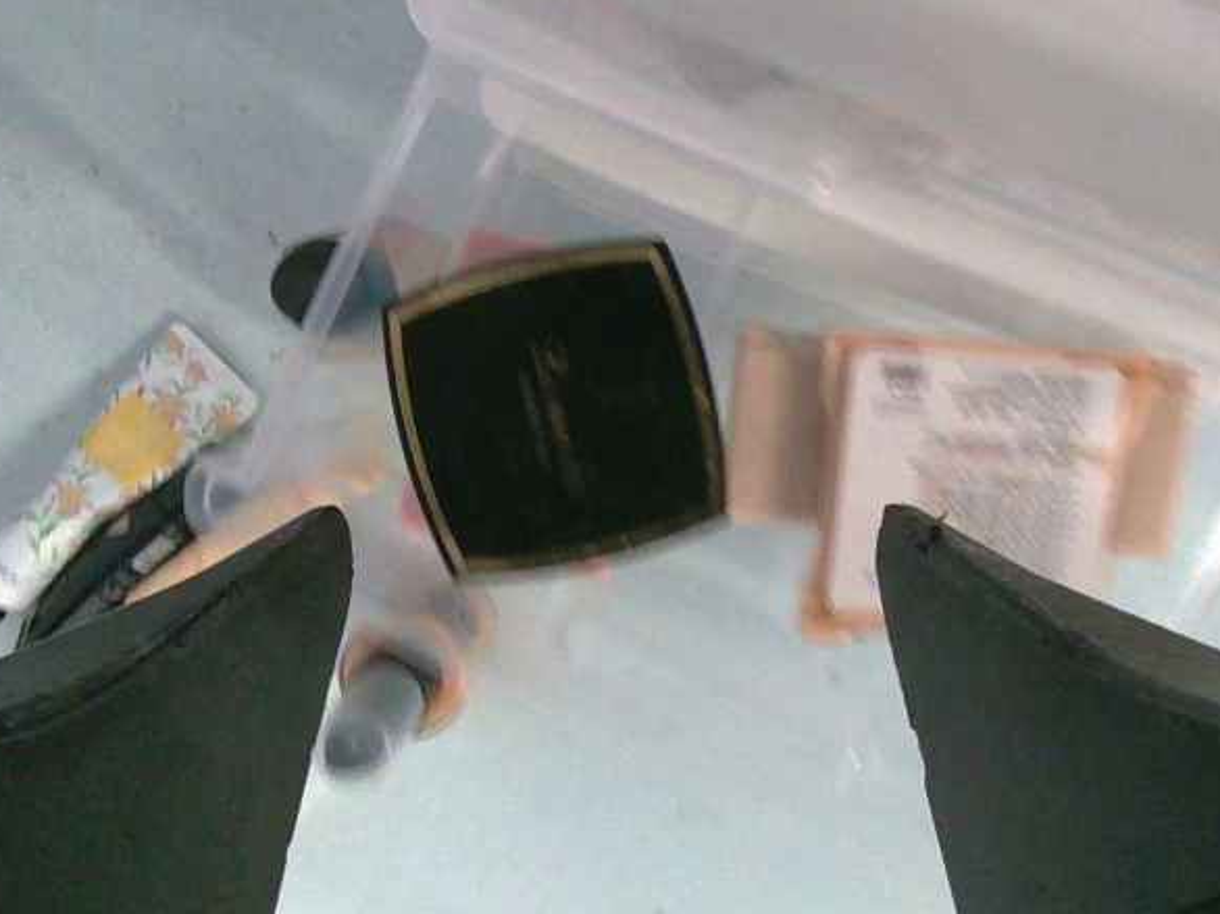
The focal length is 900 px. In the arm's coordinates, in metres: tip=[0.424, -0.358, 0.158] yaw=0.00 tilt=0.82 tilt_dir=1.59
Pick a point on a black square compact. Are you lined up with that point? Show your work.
Black square compact: pixel (552, 404)
Going straight down, the gripper lands at: (619, 490)
Gap right in the picture ~ -0.014 m
Gap up in the picture ~ 0.018 m
Picture right, in the arm's axes = (cos(yaw), sin(yaw)) = (cos(0.00), sin(0.00)) = (1.000, 0.000)
Picture up, in the arm's axes = (-sin(yaw), cos(yaw)) = (0.000, 1.000)
Move = gap right * picture right + gap up * picture up = -0.014 * (1.000, 0.000) + 0.018 * (0.000, 1.000) = (-0.014, 0.018) m
Target = tip + move = (0.424, -0.358) + (-0.014, 0.018) = (0.410, -0.340) m
Distance to move = sqrt((-0.014)**2 + 0.018**2) = 0.023 m
Lined up (within 0.02 m)? 0.023 >= 0.02, so no
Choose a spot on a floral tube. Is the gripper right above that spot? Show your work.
Floral tube: pixel (111, 461)
Going straight down, the gripper lands at: (619, 490)
Gap right in the picture ~ -0.163 m
Gap up in the picture ~ -0.003 m
Picture right, in the arm's axes = (cos(yaw), sin(yaw)) = (cos(0.00), sin(0.00)) = (1.000, 0.000)
Picture up, in the arm's axes = (-sin(yaw), cos(yaw)) = (0.000, 1.000)
Move = gap right * picture right + gap up * picture up = -0.163 * (1.000, 0.000) + (-0.003) * (0.000, 1.000) = (-0.163, -0.003) m
Target = tip + move = (0.424, -0.358) + (-0.163, -0.003) = (0.261, -0.361) m
Distance to move = sqrt((-0.163)**2 + (-0.003)**2) = 0.163 m
Lined up (within 0.02 m)? 0.163 >= 0.02, so no
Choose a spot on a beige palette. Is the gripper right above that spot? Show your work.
Beige palette: pixel (981, 461)
Going straight down, the gripper lands at: (619, 490)
Gap right in the picture ~ 0.078 m
Gap up in the picture ~ 0.005 m
Picture right, in the arm's axes = (cos(yaw), sin(yaw)) = (cos(0.00), sin(0.00)) = (1.000, 0.000)
Picture up, in the arm's axes = (-sin(yaw), cos(yaw)) = (0.000, 1.000)
Move = gap right * picture right + gap up * picture up = 0.078 * (1.000, 0.000) + 0.005 * (0.000, 1.000) = (0.078, 0.005) m
Target = tip + move = (0.424, -0.358) + (0.078, 0.005) = (0.502, -0.353) m
Distance to move = sqrt(0.078**2 + 0.005**2) = 0.078 m
Lined up (within 0.02 m)? 0.078 >= 0.02, so no
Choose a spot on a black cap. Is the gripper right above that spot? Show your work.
Black cap: pixel (298, 280)
Going straight down, the gripper lands at: (619, 490)
Gap right in the picture ~ -0.072 m
Gap up in the picture ~ 0.046 m
Picture right, in the arm's axes = (cos(yaw), sin(yaw)) = (cos(0.00), sin(0.00)) = (1.000, 0.000)
Picture up, in the arm's axes = (-sin(yaw), cos(yaw)) = (0.000, 1.000)
Move = gap right * picture right + gap up * picture up = -0.072 * (1.000, 0.000) + 0.046 * (0.000, 1.000) = (-0.072, 0.046) m
Target = tip + move = (0.424, -0.358) + (-0.072, 0.046) = (0.352, -0.312) m
Distance to move = sqrt((-0.072)**2 + 0.046**2) = 0.085 m
Lined up (within 0.02 m)? 0.085 >= 0.02, so no
